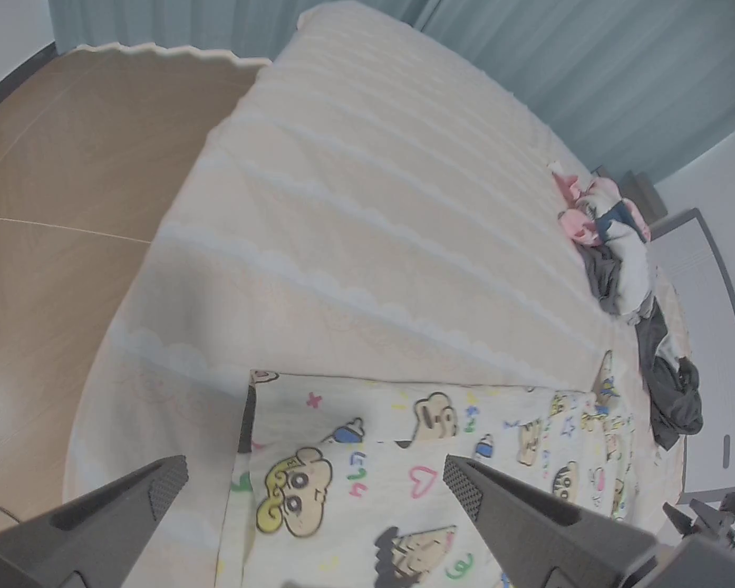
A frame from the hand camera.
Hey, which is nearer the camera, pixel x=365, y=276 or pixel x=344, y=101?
pixel x=365, y=276

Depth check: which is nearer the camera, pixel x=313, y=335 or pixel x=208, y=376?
pixel x=208, y=376

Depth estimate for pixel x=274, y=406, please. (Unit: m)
0.131

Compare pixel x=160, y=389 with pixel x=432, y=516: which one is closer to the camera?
pixel x=160, y=389

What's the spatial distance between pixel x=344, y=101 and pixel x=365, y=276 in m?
0.238

